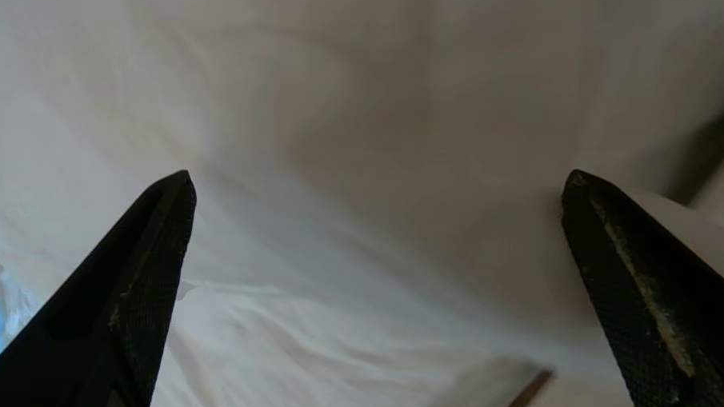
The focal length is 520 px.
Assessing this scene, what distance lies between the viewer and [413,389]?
36.8cm

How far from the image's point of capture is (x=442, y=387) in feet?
1.174

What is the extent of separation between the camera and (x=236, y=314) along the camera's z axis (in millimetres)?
478

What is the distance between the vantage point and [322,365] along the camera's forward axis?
0.409 m

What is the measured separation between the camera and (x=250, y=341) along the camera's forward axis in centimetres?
46.7

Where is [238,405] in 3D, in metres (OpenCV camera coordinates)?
(-0.121, 0.196, 0.492)

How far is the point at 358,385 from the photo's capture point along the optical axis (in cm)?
39.2

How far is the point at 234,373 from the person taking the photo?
1.606 ft

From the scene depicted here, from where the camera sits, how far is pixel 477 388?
1.157ft

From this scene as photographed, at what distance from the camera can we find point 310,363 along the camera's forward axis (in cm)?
41.7
